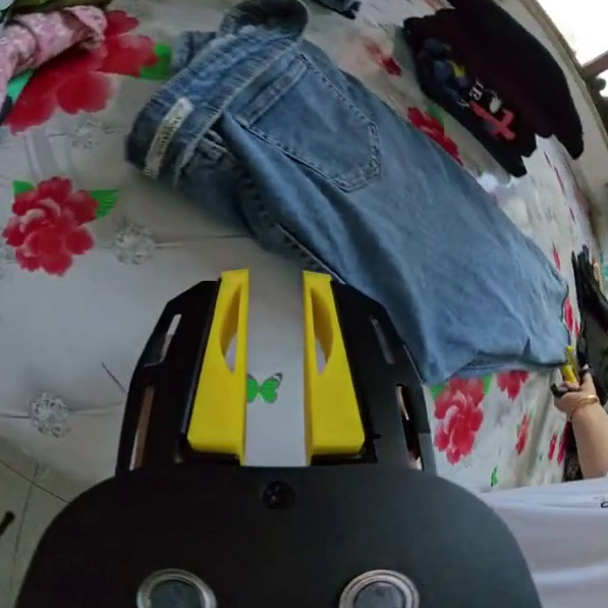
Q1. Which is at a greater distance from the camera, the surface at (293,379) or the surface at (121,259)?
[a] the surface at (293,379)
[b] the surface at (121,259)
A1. a

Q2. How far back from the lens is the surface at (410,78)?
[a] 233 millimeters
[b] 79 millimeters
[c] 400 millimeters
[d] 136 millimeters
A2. c

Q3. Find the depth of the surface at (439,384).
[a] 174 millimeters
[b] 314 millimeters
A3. b

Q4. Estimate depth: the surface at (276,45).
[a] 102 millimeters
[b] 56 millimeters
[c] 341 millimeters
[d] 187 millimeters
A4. d

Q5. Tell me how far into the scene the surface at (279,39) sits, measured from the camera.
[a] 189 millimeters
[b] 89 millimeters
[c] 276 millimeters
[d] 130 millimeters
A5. a

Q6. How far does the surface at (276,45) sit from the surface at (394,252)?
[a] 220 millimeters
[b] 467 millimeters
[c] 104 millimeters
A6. a

